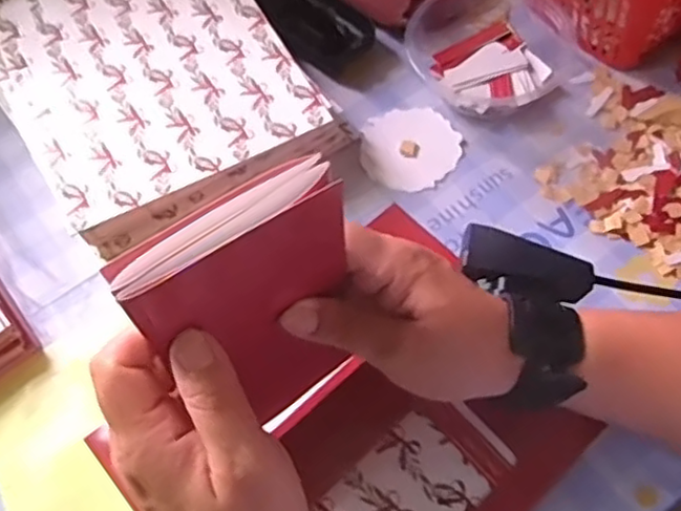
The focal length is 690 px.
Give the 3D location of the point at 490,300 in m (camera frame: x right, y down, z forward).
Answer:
(0.070, 0.021, 0.318)

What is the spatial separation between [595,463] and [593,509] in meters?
0.023

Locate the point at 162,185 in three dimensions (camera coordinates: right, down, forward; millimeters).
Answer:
(-108, -43, 434)

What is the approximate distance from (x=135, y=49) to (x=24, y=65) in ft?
0.254

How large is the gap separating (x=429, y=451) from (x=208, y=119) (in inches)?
9.92

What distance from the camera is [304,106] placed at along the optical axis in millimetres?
455

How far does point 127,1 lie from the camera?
523 millimetres

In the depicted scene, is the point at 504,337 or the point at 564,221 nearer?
the point at 504,337

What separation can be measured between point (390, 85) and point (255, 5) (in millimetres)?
112

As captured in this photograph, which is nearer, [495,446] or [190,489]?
[190,489]

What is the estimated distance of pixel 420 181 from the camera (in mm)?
472

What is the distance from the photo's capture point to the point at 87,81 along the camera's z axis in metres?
0.486

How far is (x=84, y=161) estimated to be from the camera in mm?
448

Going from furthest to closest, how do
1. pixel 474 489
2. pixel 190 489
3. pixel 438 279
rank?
pixel 474 489 → pixel 438 279 → pixel 190 489

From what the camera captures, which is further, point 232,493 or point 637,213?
point 637,213

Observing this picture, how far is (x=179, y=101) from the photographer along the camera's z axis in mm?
469

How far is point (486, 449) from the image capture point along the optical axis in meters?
0.363

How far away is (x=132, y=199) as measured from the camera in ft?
1.412

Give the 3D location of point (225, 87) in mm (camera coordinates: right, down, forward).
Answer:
(-76, -112, 471)

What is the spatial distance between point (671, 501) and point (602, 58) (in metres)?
0.312

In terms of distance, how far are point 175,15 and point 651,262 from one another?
0.370 metres

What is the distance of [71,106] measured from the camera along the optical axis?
1.558 feet

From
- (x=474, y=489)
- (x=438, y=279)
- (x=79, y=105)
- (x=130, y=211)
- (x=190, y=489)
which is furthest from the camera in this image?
(x=79, y=105)
